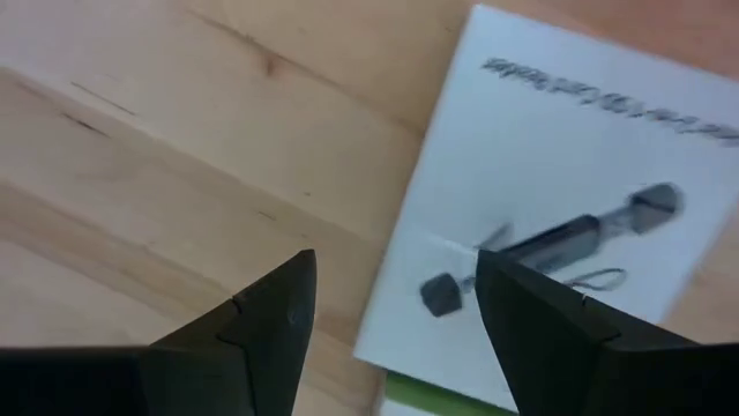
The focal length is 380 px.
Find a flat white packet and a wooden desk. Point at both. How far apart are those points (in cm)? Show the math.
Flat white packet: pixel (565, 150), depth ~ 11.6 cm
Wooden desk: pixel (150, 127), depth ~ 13.8 cm
Offset across the image ~ 14.2 cm
Depth offset = 13.8 - 11.6 = 2.2 cm
Straight-line distance = sqrt(offset across the image**2 + depth offset**2) = sqrt(14.2**2 + 2.2**2) = 14.4 cm
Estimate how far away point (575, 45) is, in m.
0.108
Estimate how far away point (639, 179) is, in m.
0.115
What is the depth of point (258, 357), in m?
0.062
